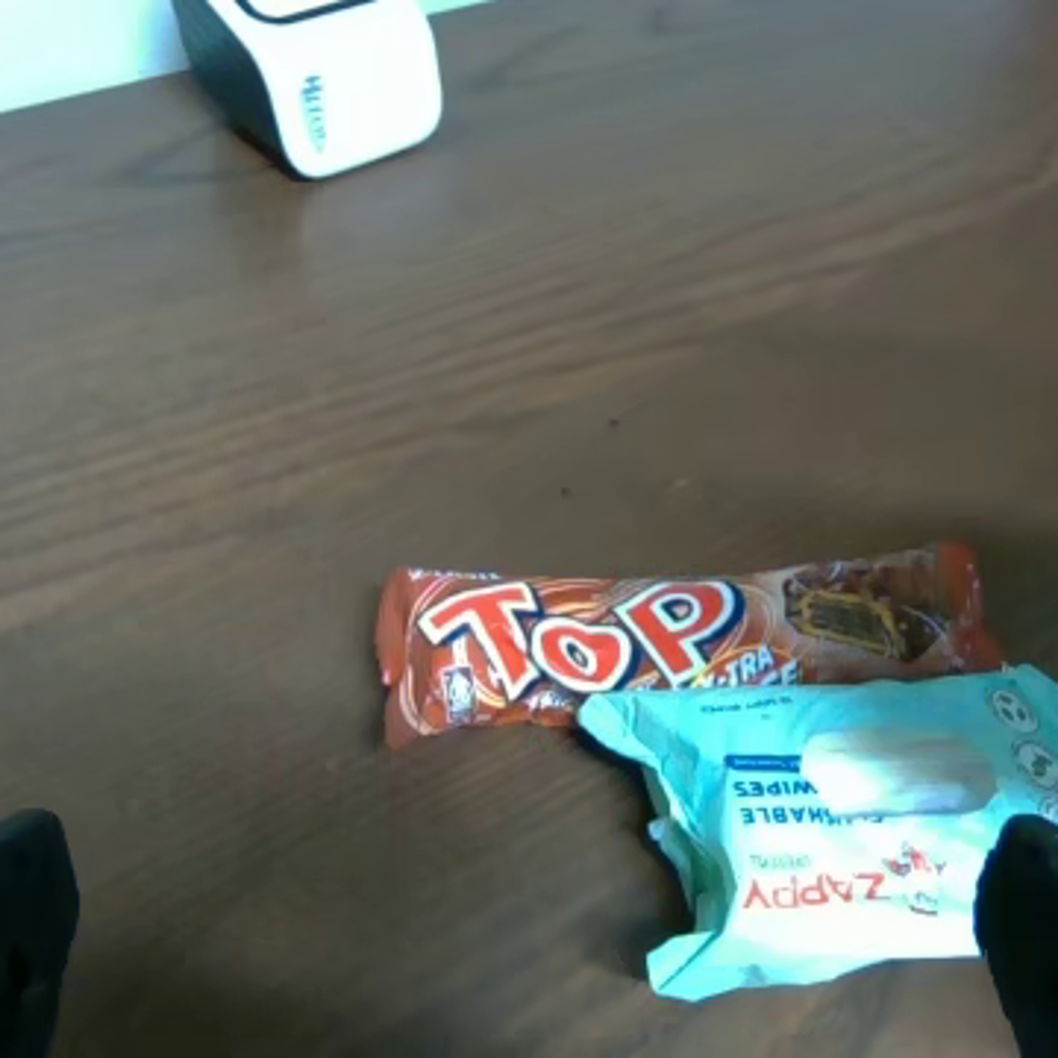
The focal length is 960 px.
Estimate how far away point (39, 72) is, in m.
0.487
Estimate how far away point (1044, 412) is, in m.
0.347
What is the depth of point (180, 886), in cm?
22.6
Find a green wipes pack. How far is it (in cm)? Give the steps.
Position in the image: (839, 792)
Opposite edges: (863, 687), (901, 955)
Size in the image = √((901 - 863)² + (955 - 687)²) = 271 px
Real size ≈ 5.9 cm
Distance from the camera = focal length · real size / size in the image = 960 · 5.9 / 271 = 20.9 cm
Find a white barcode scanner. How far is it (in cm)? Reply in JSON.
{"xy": [315, 69], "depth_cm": 41.1}
